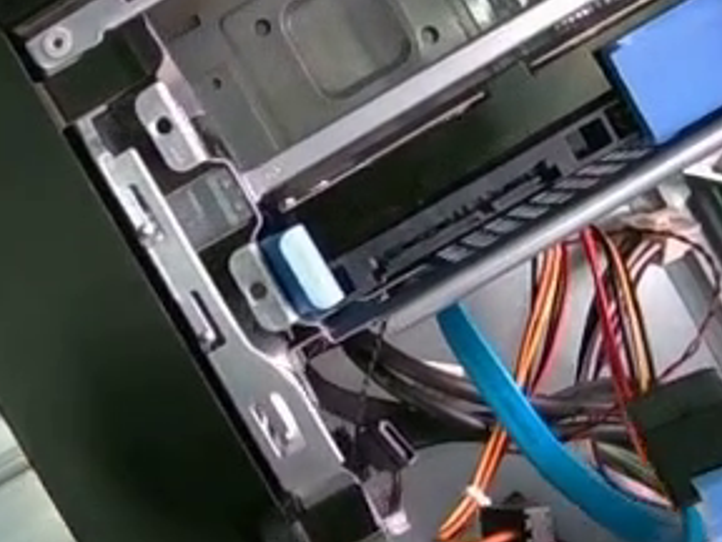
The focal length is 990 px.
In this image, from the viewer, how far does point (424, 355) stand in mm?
360

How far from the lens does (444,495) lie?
364 mm

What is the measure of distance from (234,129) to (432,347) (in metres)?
0.104

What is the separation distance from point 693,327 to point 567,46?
7.44 inches

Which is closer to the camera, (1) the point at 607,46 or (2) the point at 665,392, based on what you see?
(2) the point at 665,392

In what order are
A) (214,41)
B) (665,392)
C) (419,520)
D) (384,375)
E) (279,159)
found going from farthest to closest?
1. (419,520)
2. (214,41)
3. (384,375)
4. (279,159)
5. (665,392)

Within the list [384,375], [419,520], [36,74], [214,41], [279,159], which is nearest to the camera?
[36,74]

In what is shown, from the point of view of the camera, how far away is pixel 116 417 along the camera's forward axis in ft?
0.576

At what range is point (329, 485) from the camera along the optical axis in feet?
0.610

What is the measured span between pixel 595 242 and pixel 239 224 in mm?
140

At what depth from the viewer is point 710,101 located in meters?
0.198

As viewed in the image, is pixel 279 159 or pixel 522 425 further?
pixel 522 425

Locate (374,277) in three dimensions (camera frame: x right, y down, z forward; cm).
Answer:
(0.2, 0.1, 19.9)

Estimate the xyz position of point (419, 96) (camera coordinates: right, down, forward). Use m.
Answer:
(0.011, -0.034, 0.195)

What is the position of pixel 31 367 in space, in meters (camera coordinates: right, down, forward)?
(-0.059, 0.017, 0.173)

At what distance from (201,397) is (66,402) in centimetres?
2.4

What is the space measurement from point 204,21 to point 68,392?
196 mm

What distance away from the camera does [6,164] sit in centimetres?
16.9

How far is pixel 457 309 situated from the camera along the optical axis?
24.7 cm

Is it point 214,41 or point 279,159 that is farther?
point 214,41

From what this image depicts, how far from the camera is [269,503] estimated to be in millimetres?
180

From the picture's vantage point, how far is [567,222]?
0.207 metres

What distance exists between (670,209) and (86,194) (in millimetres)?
235
